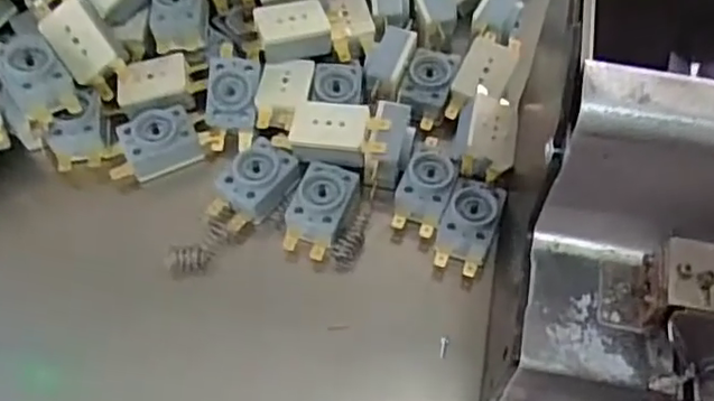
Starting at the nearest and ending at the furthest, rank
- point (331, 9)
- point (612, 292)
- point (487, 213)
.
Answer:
1. point (612, 292)
2. point (487, 213)
3. point (331, 9)

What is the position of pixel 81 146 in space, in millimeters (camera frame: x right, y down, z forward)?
(-143, -28, 368)

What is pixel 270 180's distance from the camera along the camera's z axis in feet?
1.146

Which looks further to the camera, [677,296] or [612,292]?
[612,292]

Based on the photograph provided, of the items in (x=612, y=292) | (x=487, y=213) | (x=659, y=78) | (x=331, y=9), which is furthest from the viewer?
(x=331, y=9)

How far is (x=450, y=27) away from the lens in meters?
0.400

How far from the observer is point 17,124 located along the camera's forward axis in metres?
0.369

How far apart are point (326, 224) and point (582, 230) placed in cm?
12.7

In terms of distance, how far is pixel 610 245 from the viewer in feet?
0.829

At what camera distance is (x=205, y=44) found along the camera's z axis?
0.386m

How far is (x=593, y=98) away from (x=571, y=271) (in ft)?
0.234

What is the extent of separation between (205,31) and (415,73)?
118 millimetres

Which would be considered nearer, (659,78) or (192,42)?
(659,78)

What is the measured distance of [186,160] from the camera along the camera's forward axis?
37.3 centimetres

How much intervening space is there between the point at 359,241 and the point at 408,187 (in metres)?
0.037

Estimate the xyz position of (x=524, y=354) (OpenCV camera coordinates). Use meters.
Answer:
(0.058, 0.054, 0.232)

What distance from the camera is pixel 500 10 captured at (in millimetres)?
397

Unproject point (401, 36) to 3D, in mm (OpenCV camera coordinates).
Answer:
(25, -90, 386)

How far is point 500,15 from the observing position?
0.395m

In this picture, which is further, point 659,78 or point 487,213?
point 487,213

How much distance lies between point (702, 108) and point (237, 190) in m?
0.217

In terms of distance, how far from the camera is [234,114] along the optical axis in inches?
14.51

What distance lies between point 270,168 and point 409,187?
0.071 m
